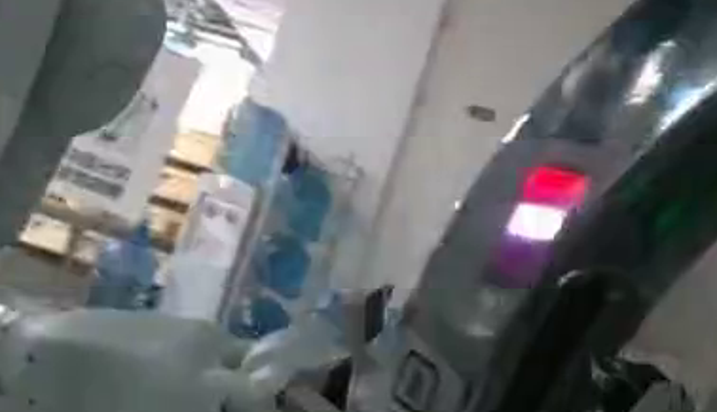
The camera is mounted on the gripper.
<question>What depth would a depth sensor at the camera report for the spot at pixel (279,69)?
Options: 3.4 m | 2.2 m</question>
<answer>3.4 m</answer>
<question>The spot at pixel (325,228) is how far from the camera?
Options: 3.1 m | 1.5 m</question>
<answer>3.1 m</answer>
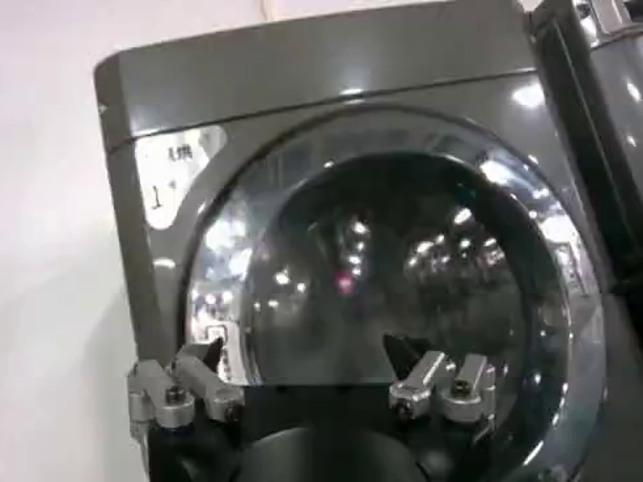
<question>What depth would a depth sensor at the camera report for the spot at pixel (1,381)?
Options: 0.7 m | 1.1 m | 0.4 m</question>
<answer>1.1 m</answer>
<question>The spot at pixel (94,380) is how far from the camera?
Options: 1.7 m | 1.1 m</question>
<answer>1.1 m</answer>
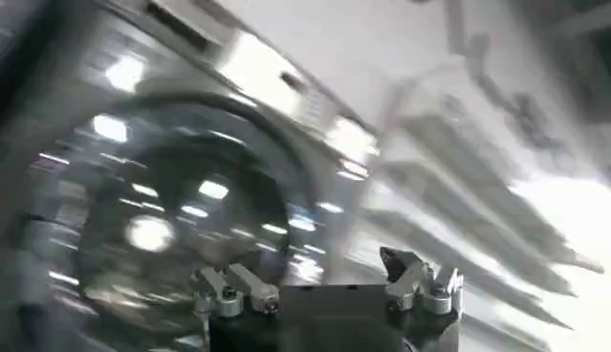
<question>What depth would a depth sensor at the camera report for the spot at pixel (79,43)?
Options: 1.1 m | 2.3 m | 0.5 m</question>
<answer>0.5 m</answer>
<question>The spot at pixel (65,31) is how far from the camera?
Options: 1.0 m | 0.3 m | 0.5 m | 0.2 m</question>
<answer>0.5 m</answer>
